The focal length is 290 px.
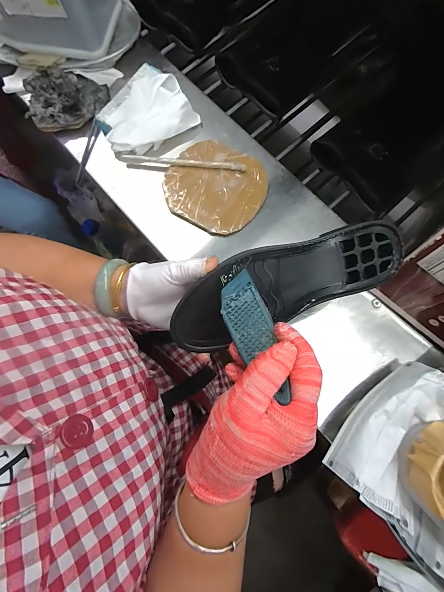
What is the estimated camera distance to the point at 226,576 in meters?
0.221

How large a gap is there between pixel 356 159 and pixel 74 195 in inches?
29.45

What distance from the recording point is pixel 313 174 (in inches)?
19.58

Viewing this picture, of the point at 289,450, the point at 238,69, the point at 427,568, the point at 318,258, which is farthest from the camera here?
the point at 238,69

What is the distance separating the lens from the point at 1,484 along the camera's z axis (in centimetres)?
19.1

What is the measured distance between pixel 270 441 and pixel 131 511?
130 mm

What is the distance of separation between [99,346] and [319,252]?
0.220 m

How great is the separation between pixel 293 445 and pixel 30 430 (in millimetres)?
178

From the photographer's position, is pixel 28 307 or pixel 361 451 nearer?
pixel 28 307

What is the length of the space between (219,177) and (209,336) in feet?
0.912

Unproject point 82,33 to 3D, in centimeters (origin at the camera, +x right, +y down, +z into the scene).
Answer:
(-26.7, -50.4, 55.5)

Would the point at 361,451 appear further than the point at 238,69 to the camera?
No

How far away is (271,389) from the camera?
186 millimetres

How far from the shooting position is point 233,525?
229 mm

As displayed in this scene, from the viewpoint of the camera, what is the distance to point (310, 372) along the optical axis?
190 millimetres

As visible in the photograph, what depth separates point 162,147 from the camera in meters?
0.480

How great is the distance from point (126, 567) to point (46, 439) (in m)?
0.109

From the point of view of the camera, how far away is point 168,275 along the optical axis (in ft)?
0.936

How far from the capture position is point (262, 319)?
236 millimetres

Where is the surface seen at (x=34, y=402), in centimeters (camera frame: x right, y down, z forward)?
(-13.8, 7.8, 21.3)

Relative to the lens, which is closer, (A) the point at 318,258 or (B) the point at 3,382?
(B) the point at 3,382

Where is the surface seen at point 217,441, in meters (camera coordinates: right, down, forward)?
(-0.003, 0.096, 0.192)

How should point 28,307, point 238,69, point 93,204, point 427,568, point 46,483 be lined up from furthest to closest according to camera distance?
point 93,204, point 238,69, point 427,568, point 28,307, point 46,483
